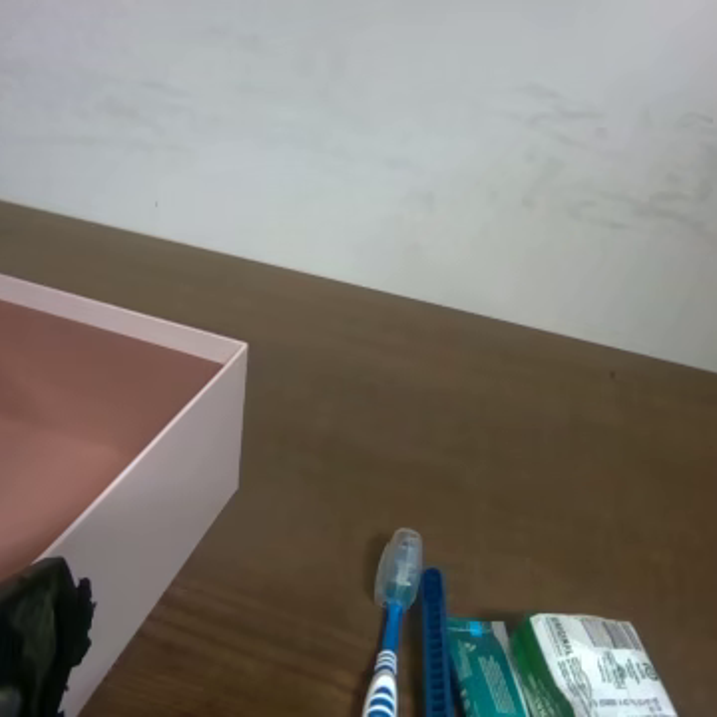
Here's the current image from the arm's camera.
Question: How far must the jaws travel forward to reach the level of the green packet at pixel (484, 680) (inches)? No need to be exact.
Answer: 5 inches

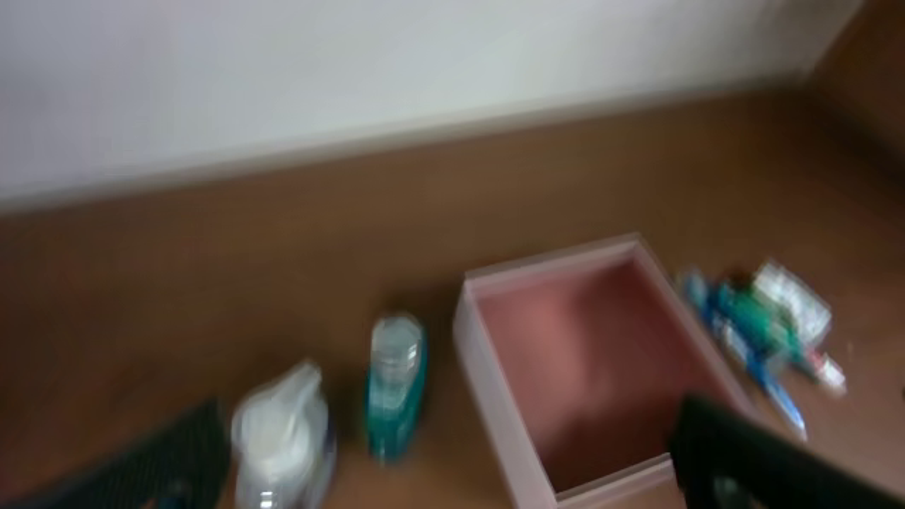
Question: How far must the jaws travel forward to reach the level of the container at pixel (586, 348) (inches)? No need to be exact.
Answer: 13 inches

